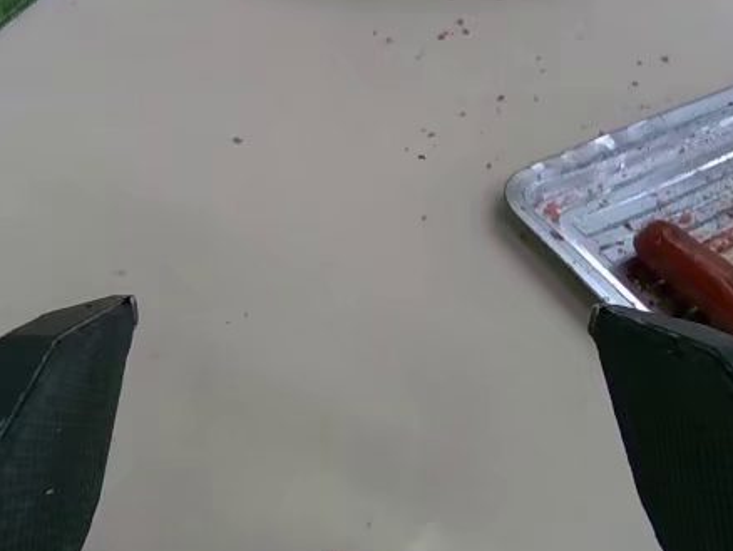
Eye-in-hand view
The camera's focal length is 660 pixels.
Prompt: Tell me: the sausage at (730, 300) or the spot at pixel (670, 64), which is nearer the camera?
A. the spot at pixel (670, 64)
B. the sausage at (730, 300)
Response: B

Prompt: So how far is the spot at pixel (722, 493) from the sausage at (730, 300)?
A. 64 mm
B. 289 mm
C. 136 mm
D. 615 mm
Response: C

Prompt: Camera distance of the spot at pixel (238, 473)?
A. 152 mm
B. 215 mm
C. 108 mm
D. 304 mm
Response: A

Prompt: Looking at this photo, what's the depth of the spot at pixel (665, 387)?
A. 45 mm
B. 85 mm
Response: B

